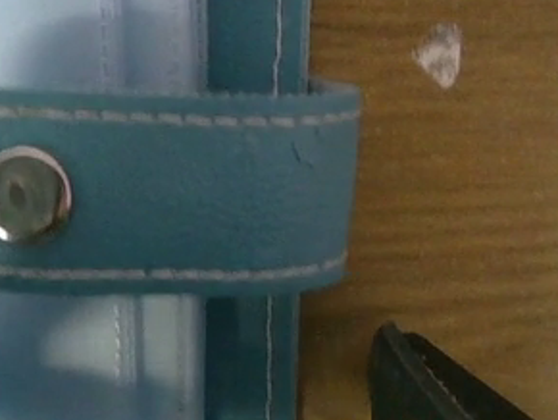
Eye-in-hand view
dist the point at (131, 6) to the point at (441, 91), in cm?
3.8 centimetres
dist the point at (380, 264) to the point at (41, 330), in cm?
4.3 centimetres
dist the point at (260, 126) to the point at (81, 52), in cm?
2.3 centimetres
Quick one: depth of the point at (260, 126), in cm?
7.6 centimetres
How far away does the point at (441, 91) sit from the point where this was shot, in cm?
9.1 centimetres
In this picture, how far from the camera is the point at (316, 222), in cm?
8.0 centimetres
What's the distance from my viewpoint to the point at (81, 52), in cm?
8.2 centimetres
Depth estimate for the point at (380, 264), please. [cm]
9.9 centimetres
